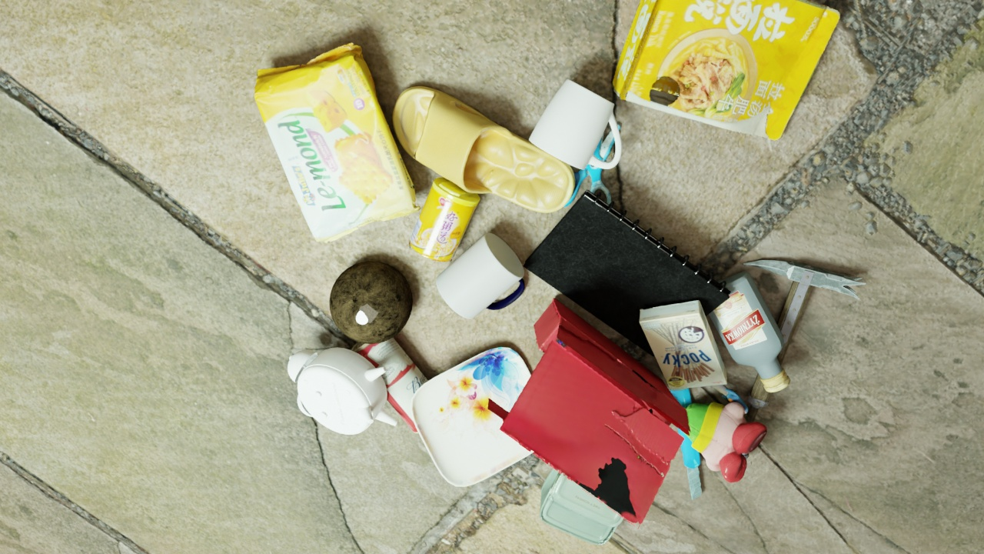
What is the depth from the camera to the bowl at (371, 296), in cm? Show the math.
Edges: (329, 301), (413, 301)
Real size across the view ≈ 11.9 cm
Size in the image = 413 − 329 = 84 px
Focal length ≈ 710 px
Depth = focal length × real size / size in the image = 710 × 11.9 / 84 = 100.6 cm
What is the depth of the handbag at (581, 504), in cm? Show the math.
Edges: (541, 489), (611, 536)
Real size across the view ≈ 13.2 cm
Size in the image = √((611 − 541)² + (536 − 489)²) = 84 px
Depth = focal length × real size / size in the image = 710 × 13.2 / 84 = 111.6 cm
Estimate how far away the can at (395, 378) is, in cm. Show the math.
Edges: (360, 344), (418, 431)
Real size across the view ≈ 16.0 cm
Size in the image = √((418 − 360)² + (431 − 344)²) = 105 px
Depth = focal length × real size / size in the image = 710 × 16.0 / 105 = 108.2 cm
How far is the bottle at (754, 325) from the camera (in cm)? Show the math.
Edges: (726, 281), (784, 388)
Real size across the view ≈ 16.4 cm
Size in the image = √((784 − 726)² + (388 − 281)²) = 122 px
Depth = focal length × real size / size in the image = 710 × 16.4 / 122 = 95.4 cm
